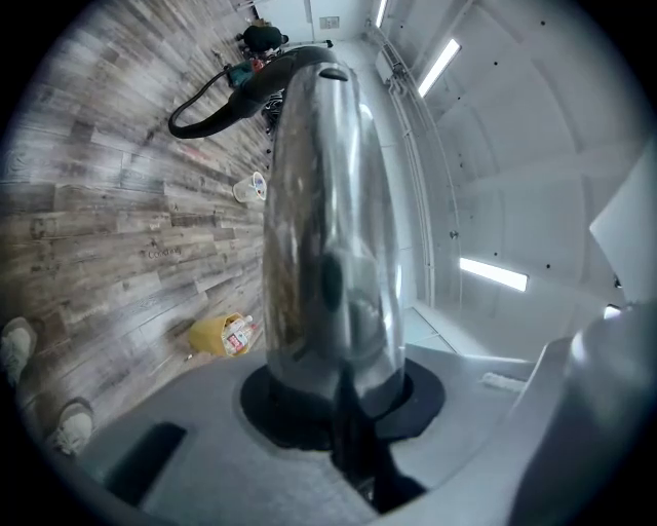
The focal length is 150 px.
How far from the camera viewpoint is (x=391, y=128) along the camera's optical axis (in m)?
2.73

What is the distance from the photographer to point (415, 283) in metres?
3.44

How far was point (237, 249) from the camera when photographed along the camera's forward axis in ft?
3.97

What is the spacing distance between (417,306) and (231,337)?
3572mm

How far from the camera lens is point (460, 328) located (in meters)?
2.17

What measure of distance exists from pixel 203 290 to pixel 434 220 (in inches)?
149.69

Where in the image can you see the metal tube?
(330, 226)

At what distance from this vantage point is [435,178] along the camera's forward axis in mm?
2733

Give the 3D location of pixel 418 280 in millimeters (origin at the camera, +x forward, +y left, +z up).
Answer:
(3431, -2034, -473)

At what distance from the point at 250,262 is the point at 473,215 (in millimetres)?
3824

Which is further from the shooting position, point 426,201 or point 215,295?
point 426,201

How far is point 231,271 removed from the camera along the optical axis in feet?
3.58

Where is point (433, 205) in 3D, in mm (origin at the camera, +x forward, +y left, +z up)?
(2857, -2131, 1181)

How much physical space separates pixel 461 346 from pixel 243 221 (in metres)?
3.37

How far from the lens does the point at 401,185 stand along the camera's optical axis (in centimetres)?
300.7

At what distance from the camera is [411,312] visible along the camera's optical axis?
121.01 inches

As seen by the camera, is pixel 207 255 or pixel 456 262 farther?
pixel 456 262

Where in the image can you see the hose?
[218, 123]

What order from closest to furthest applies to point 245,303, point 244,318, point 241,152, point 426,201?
1. point 244,318
2. point 245,303
3. point 241,152
4. point 426,201
